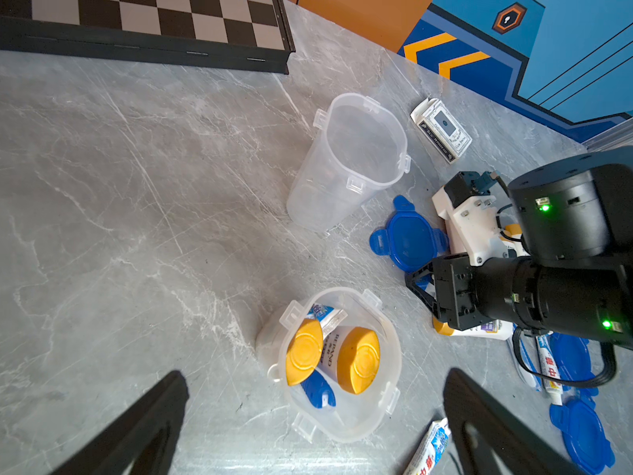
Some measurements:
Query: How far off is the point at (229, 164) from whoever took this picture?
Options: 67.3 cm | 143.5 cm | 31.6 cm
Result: 31.6 cm
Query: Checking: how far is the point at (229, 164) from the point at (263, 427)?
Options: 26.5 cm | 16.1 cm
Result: 26.5 cm
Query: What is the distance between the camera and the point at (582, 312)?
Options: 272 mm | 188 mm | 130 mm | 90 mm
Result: 188 mm
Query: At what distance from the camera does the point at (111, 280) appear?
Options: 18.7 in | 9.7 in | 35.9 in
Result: 9.7 in
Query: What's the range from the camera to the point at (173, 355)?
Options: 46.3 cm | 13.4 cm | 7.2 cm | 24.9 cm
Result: 24.9 cm
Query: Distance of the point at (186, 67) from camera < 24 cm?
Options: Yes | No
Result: No
